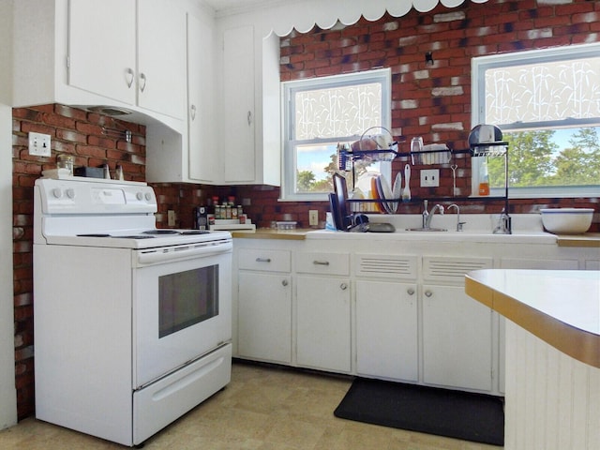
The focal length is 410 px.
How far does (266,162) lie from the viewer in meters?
3.05

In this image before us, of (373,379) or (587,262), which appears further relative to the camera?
(373,379)

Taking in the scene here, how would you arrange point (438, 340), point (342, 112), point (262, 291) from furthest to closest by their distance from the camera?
point (342, 112), point (262, 291), point (438, 340)

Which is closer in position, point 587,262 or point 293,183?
point 587,262

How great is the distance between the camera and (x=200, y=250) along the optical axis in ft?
6.93

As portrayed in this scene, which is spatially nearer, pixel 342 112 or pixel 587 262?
pixel 587 262

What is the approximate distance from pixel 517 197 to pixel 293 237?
4.87 ft

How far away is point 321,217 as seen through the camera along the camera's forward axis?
3178mm

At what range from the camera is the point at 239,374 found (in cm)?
262

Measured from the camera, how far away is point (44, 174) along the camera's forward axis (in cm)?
205

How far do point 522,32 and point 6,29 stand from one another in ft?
9.74

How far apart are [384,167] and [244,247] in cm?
120

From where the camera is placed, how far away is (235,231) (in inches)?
113

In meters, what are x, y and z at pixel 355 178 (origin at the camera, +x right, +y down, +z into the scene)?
(0.43, -0.36, 3.15)

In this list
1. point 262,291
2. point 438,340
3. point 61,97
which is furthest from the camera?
point 262,291

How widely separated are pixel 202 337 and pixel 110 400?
0.52m

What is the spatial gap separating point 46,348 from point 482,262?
2.25m

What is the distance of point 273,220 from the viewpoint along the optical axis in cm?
333

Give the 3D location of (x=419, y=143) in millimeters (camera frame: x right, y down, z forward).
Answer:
(806, -547, 2770)

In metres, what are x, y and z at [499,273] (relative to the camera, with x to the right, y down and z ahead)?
(0.56, 0.14, 1.16)

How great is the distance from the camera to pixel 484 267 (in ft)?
7.19

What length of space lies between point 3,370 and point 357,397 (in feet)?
5.82

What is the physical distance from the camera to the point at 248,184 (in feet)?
10.1
